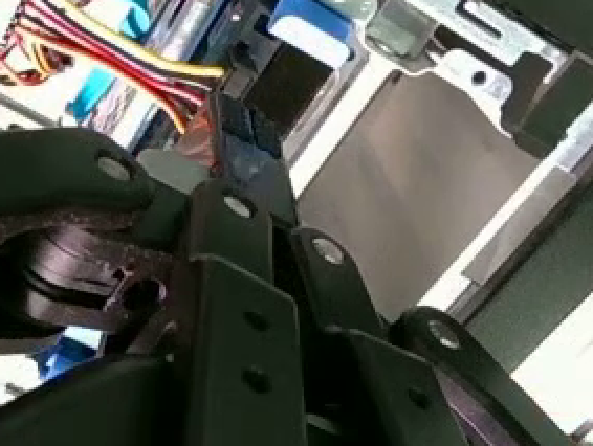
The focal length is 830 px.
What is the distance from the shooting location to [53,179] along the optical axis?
0.331 ft

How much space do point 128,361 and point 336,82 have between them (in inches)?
4.28

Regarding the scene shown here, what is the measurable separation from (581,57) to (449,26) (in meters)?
0.03

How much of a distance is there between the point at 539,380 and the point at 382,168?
0.19m

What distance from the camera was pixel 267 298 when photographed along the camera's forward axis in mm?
100

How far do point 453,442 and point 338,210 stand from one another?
22.9cm

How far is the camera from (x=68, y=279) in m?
0.11

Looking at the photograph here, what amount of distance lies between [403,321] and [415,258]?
0.12 m

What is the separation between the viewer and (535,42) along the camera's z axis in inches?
6.57

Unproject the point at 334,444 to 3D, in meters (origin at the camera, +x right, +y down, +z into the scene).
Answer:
(0.004, 0.025, 0.094)

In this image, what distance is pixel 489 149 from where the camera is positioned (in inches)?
9.30

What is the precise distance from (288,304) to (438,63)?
0.09m

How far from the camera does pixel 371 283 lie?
0.27m

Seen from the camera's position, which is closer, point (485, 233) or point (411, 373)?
point (411, 373)

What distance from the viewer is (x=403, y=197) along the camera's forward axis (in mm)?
277

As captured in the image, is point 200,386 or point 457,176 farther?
point 457,176

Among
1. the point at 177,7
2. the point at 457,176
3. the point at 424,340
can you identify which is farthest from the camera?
the point at 457,176

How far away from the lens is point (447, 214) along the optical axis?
0.804 ft

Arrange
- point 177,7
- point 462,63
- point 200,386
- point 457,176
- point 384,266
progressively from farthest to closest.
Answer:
point 384,266 → point 457,176 → point 177,7 → point 462,63 → point 200,386

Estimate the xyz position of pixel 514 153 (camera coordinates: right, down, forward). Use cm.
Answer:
(5.5, -1.8, 22.3)

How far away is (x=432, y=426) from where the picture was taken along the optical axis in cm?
9.4

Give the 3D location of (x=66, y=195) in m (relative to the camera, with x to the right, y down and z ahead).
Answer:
(-0.029, -0.003, 0.100)

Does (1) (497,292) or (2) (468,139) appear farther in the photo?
(2) (468,139)
